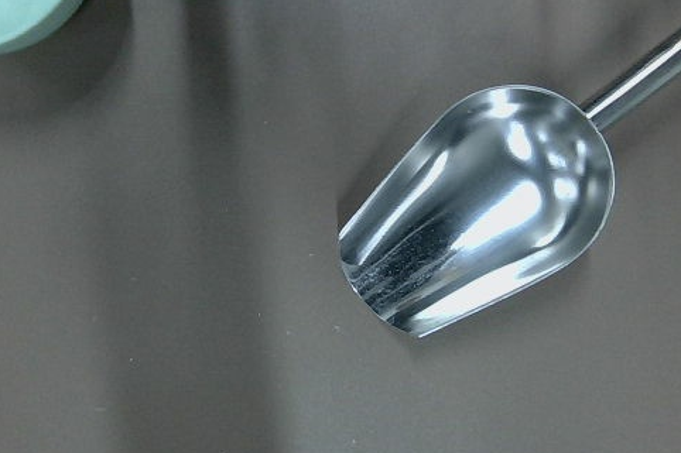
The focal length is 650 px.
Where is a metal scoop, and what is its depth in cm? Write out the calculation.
Location: (500, 195)
Opposite edges: (496, 88), (610, 202)
Size in pixels = √((610 − 496)² + (202 − 88)²) = 161 px
Real size ≈ 8.0 cm
Depth = focal length × real size / size in pixels = 650 × 8.0 / 161 = 32.3 cm
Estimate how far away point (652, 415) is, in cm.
36.3
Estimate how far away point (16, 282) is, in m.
0.363
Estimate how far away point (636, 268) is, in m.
0.365
